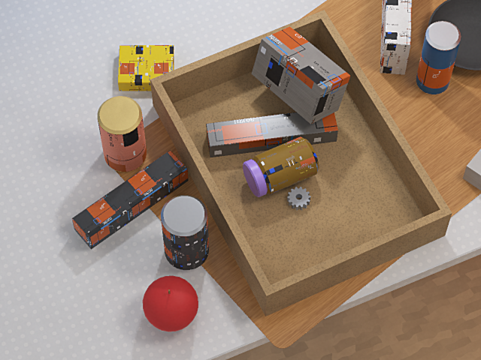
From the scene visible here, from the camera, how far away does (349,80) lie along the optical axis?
2.10m

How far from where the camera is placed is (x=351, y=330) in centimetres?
281.1

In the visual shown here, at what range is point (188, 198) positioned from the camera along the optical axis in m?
1.90

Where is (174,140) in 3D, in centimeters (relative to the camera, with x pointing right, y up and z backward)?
(-10.1, 6.1, -206.5)

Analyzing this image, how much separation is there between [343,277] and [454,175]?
0.833 ft

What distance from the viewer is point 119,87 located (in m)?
2.12

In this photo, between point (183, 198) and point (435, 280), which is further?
point (435, 280)

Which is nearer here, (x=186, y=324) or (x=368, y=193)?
(x=186, y=324)

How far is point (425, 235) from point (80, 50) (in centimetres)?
63.7

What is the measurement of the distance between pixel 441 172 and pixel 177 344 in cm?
48.9

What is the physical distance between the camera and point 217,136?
6.718 ft

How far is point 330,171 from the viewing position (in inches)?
81.08

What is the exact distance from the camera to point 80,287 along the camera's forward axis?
1.97 meters

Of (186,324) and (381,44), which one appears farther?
(381,44)

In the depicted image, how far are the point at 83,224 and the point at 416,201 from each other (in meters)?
0.50

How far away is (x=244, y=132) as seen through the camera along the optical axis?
2051mm

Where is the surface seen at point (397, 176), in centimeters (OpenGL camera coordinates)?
(24.0, 0.5, -205.5)
